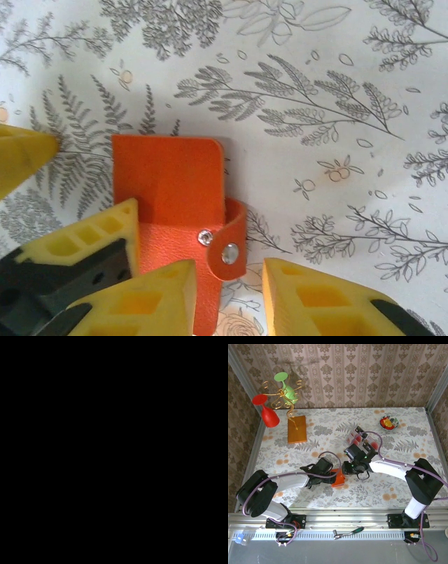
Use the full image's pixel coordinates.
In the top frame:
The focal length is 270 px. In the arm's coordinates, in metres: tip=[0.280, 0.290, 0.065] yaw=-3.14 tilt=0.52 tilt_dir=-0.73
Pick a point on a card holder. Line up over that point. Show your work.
Card holder: pixel (172, 190)
Spot straight below the gripper: (267, 227)
Gap right in the image ≈ -0.050 m
Gap up in the image ≈ 0.019 m
Image right, in the arm's axes = (cos(yaw), sin(yaw)) = (cos(-3.14), sin(-3.14)) = (-1.000, -0.002)
Image up, in the arm's axes = (-sin(yaw), cos(yaw)) = (0.002, -1.000)
Move = gap right * image right + gap up * image up = -0.050 * (-1.000, -0.002) + 0.019 * (0.002, -1.000) = (0.050, -0.019) m
New position = tip + move = (0.280, 0.290) + (0.050, -0.019) = (0.330, 0.271) m
Length of the move = sqrt(0.050^2 + (-0.019)^2) = 0.053 m
Lined up to begin with (within 0.02 m)? 0.053 >= 0.02, so no
